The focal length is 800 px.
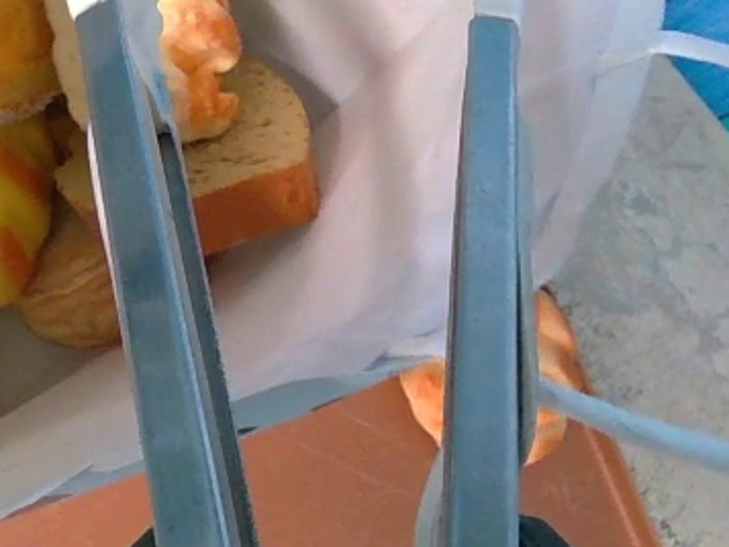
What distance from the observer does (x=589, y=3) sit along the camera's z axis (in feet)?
0.52

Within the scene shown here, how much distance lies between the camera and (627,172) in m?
0.51

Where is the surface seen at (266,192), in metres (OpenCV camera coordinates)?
(-0.030, -0.025, 0.248)

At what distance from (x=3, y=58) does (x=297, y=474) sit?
0.22 m

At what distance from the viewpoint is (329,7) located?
0.913 feet

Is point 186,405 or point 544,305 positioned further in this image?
point 544,305

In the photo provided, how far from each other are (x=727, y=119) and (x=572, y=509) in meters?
0.30

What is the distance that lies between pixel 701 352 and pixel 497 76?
1.510ft

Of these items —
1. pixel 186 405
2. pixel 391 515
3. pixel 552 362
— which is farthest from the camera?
pixel 552 362

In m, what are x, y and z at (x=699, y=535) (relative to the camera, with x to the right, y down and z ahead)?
(0.204, 0.160, 0.489)

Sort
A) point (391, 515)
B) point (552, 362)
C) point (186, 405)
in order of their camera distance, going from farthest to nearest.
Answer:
point (552, 362) > point (391, 515) > point (186, 405)

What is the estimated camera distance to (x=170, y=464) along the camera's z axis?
7.7cm

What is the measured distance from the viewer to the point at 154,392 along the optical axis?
8.0 centimetres

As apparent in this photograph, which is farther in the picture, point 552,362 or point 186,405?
point 552,362

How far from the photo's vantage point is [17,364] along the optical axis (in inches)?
12.68

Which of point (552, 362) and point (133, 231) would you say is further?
point (552, 362)

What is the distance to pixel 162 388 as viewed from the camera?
0.08m

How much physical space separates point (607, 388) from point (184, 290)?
1.403 feet

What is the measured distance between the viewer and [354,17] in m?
0.27

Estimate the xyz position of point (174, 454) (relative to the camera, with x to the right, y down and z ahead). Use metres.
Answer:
(-0.019, 0.018, 0.078)

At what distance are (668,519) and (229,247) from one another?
0.34m

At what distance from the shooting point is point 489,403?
0.274 feet

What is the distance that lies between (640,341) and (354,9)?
310 mm
